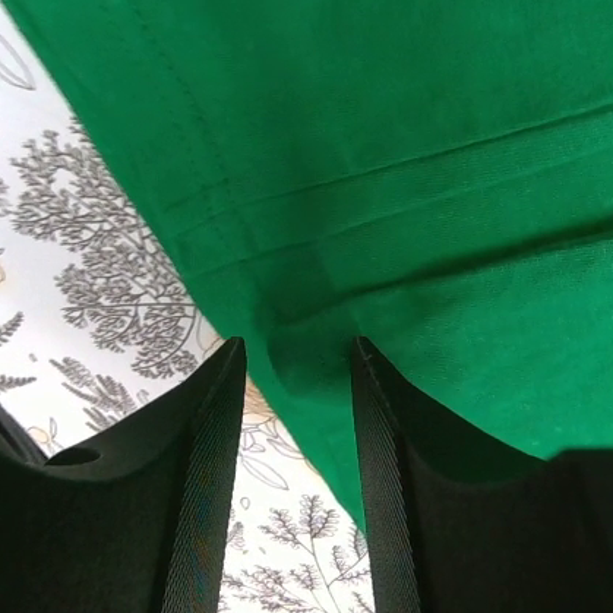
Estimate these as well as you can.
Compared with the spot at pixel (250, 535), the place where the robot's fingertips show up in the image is higher.
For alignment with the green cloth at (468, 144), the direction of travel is right.
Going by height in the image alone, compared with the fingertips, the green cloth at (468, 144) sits higher.
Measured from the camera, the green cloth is 12 centimetres away.
